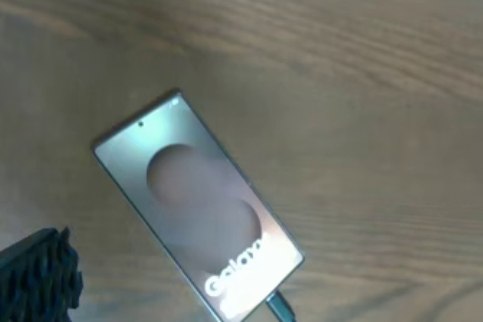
(1) Gripper needs to go left or right to reach the phone?
Solution: left
(2) What is the forward (approach-axis) distance from the jaw tips to the phone? Answer in m.
Solution: 0.195
